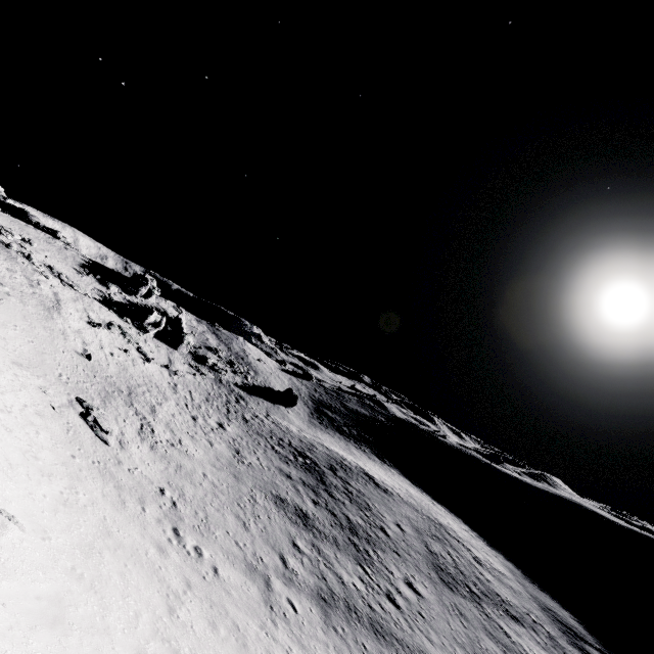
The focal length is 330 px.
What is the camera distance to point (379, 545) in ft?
78.5

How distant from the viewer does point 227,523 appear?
1686 cm

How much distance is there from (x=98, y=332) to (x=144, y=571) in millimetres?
25545

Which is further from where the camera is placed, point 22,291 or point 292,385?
point 292,385

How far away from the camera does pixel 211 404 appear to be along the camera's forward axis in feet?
114

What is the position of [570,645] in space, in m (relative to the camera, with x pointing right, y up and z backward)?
(18.02, -23.53, -24.17)

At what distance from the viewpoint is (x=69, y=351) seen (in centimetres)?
2258

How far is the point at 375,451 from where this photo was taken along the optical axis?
55938 mm

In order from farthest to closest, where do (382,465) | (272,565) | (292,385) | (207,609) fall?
1. (292,385)
2. (382,465)
3. (272,565)
4. (207,609)

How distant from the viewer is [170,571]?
11.0 m

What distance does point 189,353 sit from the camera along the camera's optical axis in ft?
147

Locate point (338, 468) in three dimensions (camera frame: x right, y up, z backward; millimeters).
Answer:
(1281, -15432, -35656)

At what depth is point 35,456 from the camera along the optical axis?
1062 cm

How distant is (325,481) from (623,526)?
56.1 m

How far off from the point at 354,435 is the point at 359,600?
4176 cm

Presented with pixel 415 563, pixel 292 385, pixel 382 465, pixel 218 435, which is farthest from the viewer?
pixel 292 385

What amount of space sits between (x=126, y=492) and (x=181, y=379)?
74.5ft

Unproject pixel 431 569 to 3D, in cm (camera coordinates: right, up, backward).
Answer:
(776, -1797, -2422)

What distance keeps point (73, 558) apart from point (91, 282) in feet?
125

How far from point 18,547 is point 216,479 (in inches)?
572

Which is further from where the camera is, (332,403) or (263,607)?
(332,403)

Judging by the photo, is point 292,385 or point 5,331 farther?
point 292,385

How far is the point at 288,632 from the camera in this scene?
12.2 meters
